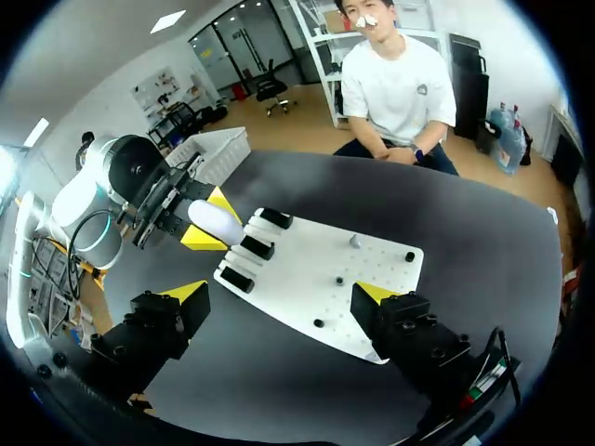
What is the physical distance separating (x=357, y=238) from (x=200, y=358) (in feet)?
0.995

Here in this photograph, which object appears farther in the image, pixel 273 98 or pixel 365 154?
pixel 273 98

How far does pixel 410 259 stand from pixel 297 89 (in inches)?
156.92

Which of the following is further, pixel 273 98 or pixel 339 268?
pixel 273 98

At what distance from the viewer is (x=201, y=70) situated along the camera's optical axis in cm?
343.9

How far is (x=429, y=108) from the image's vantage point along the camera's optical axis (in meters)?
0.525

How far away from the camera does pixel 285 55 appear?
2.848 m

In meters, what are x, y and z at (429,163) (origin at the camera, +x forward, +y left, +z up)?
(0.587, -0.542, 0.204)

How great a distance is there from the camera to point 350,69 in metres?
0.601

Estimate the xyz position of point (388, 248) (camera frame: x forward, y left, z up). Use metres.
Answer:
(0.244, -0.140, -0.044)

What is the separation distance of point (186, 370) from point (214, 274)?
0.621 ft

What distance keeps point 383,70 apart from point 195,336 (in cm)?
95.7

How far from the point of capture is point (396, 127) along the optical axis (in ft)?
2.228

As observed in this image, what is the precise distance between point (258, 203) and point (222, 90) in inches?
196.92

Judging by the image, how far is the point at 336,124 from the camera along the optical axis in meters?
1.912

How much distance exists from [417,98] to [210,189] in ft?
2.619

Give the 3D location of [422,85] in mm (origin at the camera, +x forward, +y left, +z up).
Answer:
(477, -508, 493)

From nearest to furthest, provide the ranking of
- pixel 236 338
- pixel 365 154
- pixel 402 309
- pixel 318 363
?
pixel 402 309
pixel 318 363
pixel 236 338
pixel 365 154

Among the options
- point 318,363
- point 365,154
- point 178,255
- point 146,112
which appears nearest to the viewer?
point 318,363

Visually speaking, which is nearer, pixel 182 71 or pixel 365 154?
pixel 365 154

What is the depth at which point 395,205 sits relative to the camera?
0.941 feet

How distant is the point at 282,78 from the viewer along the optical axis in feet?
10.951

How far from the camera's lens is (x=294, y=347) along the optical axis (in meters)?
0.212
